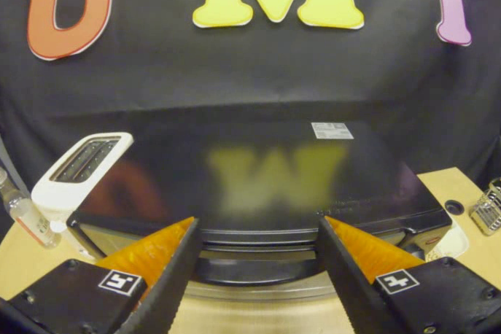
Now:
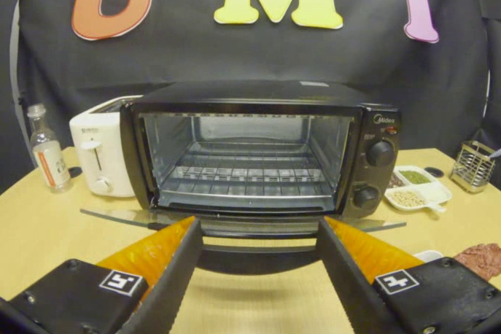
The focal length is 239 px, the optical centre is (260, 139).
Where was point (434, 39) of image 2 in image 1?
[467, 41]
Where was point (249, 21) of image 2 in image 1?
[240, 22]
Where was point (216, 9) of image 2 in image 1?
[195, 9]
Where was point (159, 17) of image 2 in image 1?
[123, 25]
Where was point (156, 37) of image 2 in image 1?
[122, 52]
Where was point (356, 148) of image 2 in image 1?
hidden
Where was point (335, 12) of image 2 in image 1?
[354, 6]
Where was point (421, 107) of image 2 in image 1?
[445, 120]
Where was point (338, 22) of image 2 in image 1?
[357, 20]
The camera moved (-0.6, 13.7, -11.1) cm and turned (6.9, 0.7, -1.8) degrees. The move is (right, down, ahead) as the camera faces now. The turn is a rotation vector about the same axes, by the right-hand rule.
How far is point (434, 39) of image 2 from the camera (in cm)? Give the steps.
Same point in image 1: (467, 41)
Lens distortion: too large to triangulate
Estimated depth ≈ 54.5 cm
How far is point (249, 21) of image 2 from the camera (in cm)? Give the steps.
Same point in image 1: (240, 22)
Lens distortion: too large to triangulate
Estimated depth ≈ 52.4 cm
